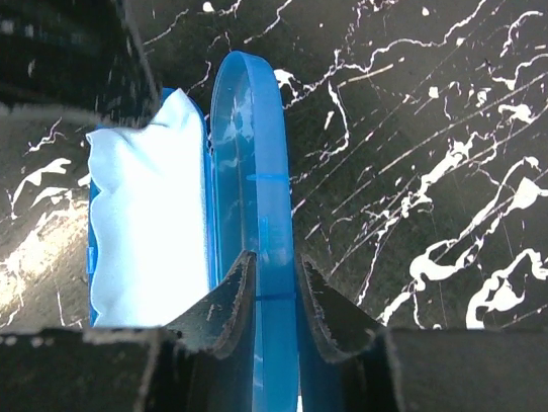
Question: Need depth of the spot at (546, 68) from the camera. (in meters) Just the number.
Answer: 0.236

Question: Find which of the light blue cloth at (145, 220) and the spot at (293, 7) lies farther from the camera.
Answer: spot at (293, 7)

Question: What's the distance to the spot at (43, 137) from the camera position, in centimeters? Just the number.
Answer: 20.6

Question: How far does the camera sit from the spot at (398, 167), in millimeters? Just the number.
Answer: 222

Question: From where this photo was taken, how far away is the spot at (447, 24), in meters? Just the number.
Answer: 0.233

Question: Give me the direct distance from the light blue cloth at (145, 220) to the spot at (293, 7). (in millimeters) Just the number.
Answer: 143

